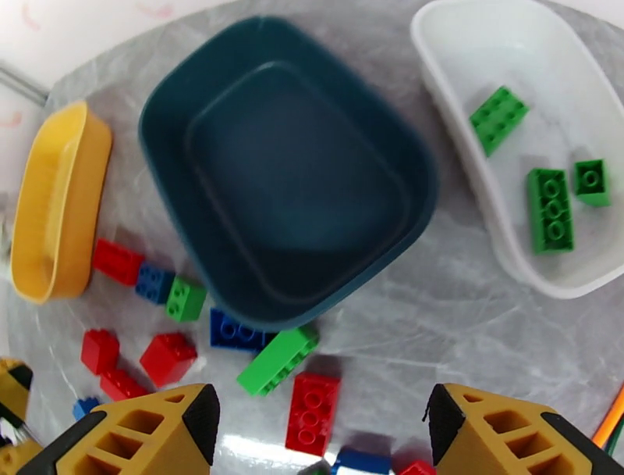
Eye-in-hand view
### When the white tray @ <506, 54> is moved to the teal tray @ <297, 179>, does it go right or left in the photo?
left

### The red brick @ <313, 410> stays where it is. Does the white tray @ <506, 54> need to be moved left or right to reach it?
left

